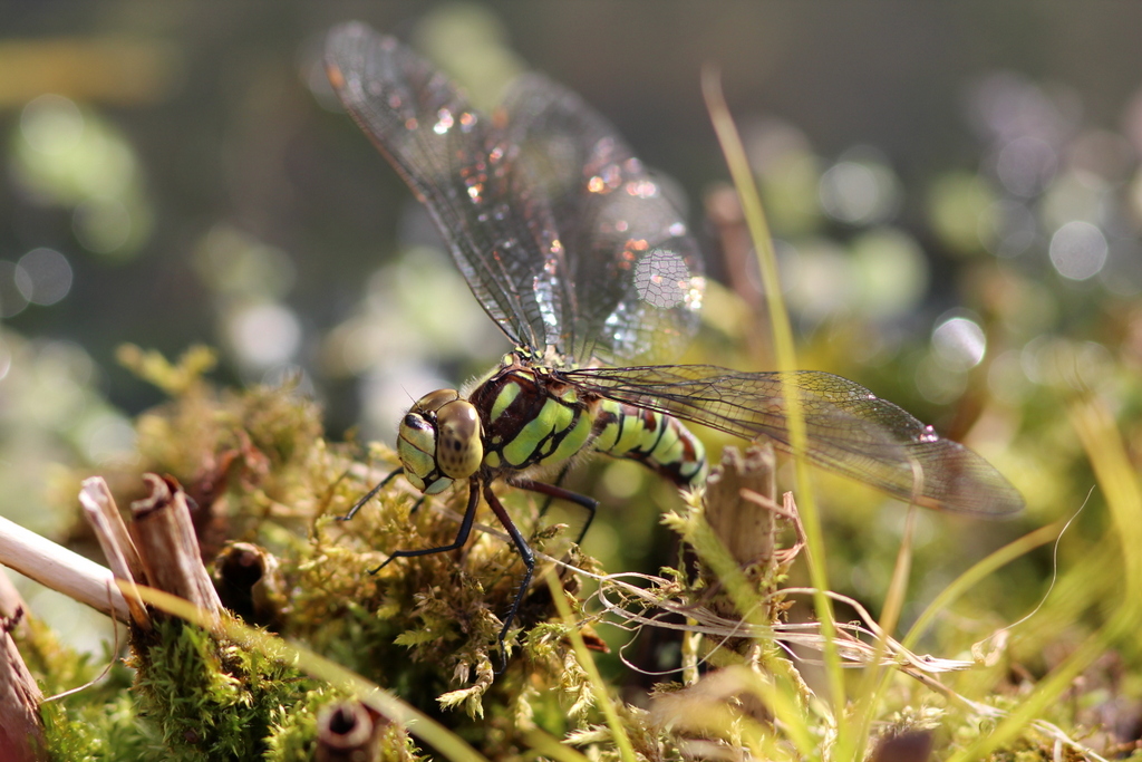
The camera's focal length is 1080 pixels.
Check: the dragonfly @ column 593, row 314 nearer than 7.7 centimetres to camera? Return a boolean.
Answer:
false
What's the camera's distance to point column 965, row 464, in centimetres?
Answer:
about 8.1 centimetres
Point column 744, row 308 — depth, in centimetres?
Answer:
about 12.3 centimetres
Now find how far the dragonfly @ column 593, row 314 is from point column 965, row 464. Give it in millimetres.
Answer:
about 38 millimetres
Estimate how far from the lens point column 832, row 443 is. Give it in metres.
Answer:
about 0.084 metres
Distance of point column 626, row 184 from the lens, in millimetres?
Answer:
about 111 millimetres
